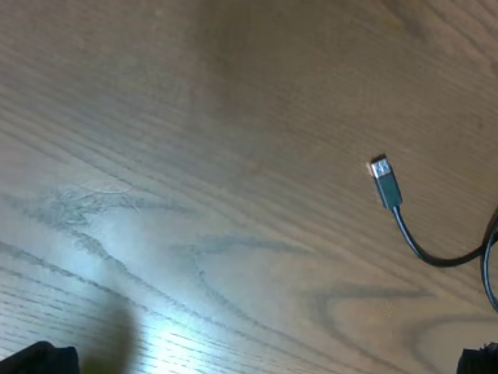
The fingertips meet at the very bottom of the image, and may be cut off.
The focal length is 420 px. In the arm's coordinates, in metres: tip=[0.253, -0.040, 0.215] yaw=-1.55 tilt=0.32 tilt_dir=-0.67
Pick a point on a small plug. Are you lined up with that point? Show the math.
Small plug: at (380, 171)
Going straight down, the gripper lands at: (205, 202)
Error right in the image: about 0.135 m
Error up in the image: about 0.022 m
Image right, in the arm's axes = (cos(yaw), sin(yaw)) = (cos(-1.55), sin(-1.55)) = (0.021, -1.000)
Image up, in the arm's axes = (-sin(yaw), cos(yaw)) = (1.000, 0.021)
Move = error right * image right + error up * image up = 0.135 * (0.021, -1.000) + 0.022 * (1.000, 0.021) = (0.025, -0.135) m
New position = tip + move = (0.253, -0.040) + (0.025, -0.135) = (0.278, -0.175) m
Distance to move = sqrt(0.025^2 + (-0.135)^2) = 0.137 m
Lined up (within 0.02 m)? 0.137 >= 0.02, so no
